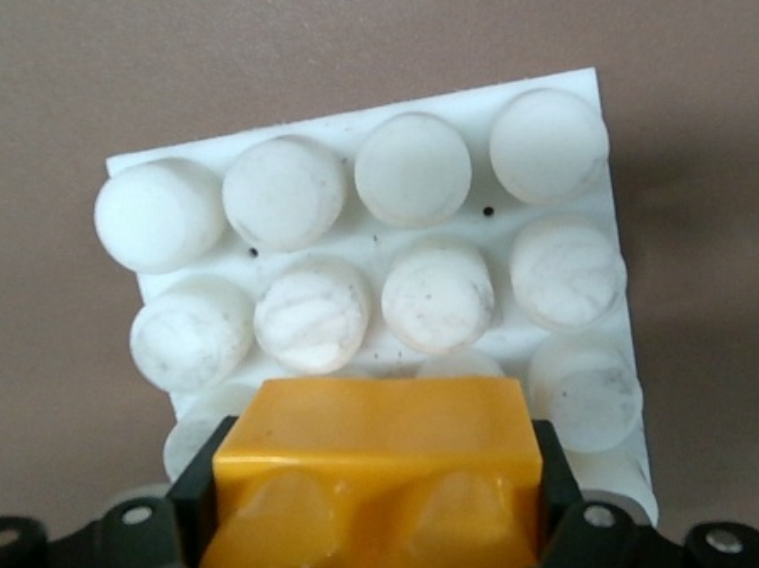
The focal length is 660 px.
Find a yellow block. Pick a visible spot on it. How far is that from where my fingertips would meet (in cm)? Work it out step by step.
Where the fingertips would meet: at (387, 448), depth ≈ 16.4 cm
Yellow block: at (365, 487), depth ≈ 11.2 cm
Ahead = object depth - fingertip depth = 11.2 - 16.4 = -5.2 cm
Right of the fingertips ≈ -0.1 cm
Down from the fingertips ≈ -1.3 cm
Straight-line distance = √(ahead² + right² + down²) = √((-5.2)² + (-0.1)² + (-1.3)²) = 5.4 cm
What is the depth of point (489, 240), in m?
0.16
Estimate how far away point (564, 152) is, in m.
0.15
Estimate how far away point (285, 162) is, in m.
0.15
